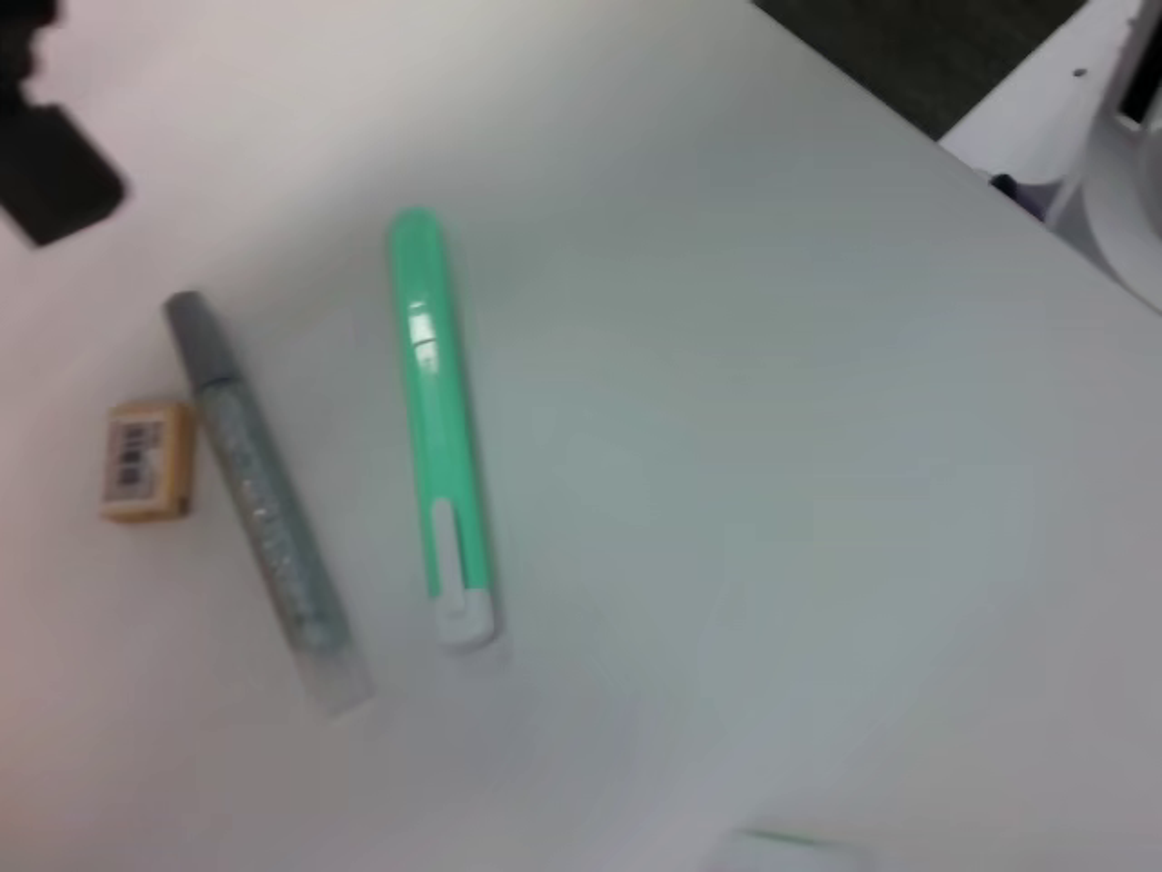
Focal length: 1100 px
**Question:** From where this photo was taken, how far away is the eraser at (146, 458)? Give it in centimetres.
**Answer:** I'd estimate 31 centimetres.

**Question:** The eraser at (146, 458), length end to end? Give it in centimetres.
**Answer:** I'd guess 3 centimetres.

